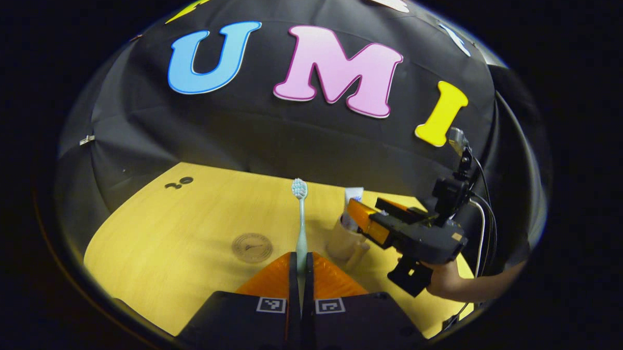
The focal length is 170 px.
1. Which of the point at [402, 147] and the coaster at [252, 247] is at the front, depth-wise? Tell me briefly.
Should be the coaster at [252, 247].
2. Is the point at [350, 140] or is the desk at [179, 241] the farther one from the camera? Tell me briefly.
I'd go with the point at [350, 140].
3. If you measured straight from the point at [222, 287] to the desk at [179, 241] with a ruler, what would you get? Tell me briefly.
~159 mm
